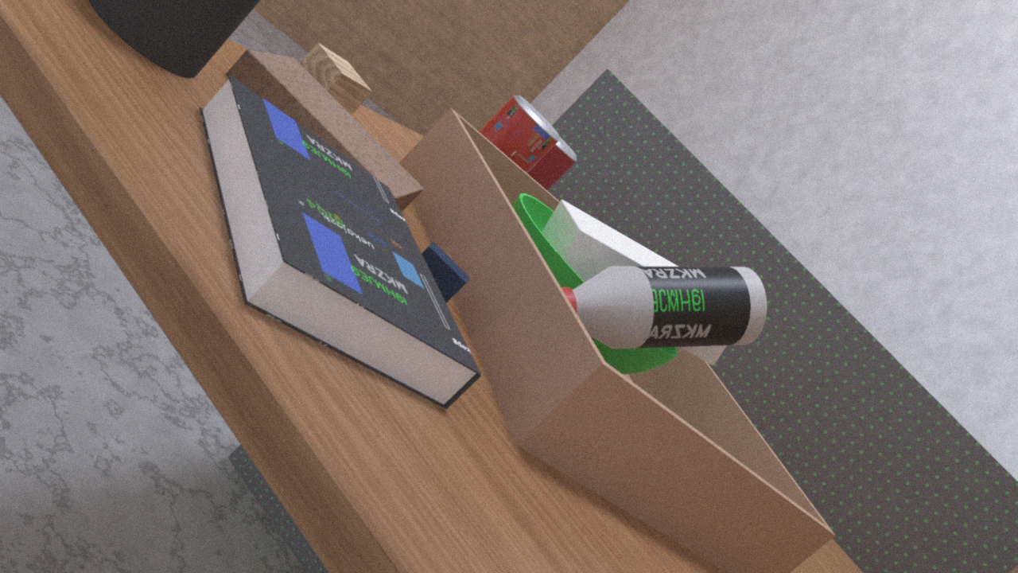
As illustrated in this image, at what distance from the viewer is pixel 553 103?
185.45 inches

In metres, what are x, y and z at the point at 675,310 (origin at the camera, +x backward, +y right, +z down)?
(-0.683, 0.121, 0.018)

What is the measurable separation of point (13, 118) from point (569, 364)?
161.4 cm

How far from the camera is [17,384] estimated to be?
50.24 inches

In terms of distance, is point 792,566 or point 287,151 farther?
point 792,566

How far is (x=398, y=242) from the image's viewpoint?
0.601 m

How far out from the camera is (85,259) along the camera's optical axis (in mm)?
1629

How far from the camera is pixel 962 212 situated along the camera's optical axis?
3.024 meters

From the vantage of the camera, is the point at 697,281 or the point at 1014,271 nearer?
the point at 697,281

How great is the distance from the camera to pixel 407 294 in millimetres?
537

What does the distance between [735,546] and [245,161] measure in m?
0.450

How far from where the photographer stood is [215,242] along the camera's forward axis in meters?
0.473

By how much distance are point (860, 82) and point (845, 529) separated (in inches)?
107.74

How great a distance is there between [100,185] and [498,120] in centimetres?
54.4

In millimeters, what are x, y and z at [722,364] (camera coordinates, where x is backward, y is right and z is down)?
(-1240, 282, 104)

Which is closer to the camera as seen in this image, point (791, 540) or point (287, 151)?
point (287, 151)

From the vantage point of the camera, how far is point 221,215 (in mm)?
502
